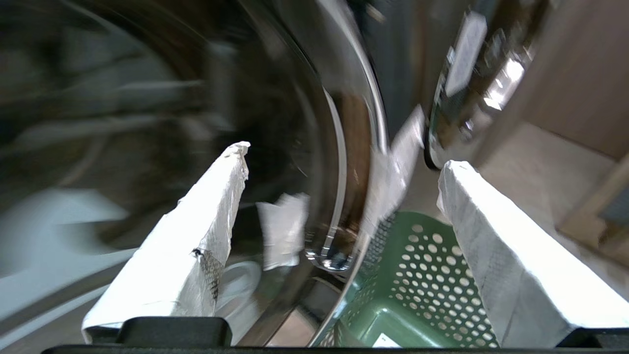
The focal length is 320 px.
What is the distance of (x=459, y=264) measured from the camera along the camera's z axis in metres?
0.569

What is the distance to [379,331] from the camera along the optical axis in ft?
2.454

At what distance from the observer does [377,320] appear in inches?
29.93

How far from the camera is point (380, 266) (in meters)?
0.682

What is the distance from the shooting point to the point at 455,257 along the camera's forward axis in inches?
22.32

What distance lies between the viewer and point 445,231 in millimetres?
553
